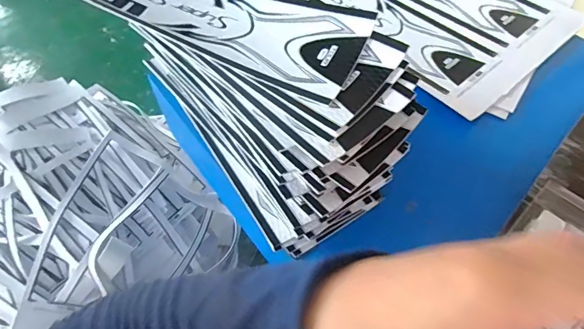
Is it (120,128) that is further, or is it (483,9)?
(120,128)

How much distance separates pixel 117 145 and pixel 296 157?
51.0cm

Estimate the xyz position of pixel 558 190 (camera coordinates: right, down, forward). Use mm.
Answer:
(200, 19, 302)

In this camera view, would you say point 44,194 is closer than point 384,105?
No

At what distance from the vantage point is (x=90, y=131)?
2.272 ft

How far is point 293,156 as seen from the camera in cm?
27.4

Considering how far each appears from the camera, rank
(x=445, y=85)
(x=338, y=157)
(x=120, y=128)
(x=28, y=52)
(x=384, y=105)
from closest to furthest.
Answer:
(x=338, y=157)
(x=384, y=105)
(x=445, y=85)
(x=120, y=128)
(x=28, y=52)

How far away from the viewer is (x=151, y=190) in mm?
667

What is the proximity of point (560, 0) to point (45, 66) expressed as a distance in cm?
265.8

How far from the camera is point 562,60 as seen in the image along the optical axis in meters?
0.46

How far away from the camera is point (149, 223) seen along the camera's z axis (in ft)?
2.17

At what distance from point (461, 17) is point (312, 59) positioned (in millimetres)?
279

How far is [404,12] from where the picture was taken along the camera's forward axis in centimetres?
50.0

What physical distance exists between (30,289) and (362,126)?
54.3cm

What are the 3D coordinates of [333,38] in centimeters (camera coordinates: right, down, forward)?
(3.3, -10.1, 31.9)

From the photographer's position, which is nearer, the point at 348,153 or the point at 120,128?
the point at 348,153

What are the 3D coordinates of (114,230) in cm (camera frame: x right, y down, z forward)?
(-26.7, 9.9, 60.9)

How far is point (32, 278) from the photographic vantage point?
22.53 inches

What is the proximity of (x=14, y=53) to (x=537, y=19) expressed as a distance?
2.74 metres

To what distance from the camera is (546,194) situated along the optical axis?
0.30 m

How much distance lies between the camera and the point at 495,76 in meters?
0.42

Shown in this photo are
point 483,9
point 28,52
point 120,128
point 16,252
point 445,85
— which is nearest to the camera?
point 445,85

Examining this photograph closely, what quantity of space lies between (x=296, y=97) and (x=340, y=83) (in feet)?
0.12
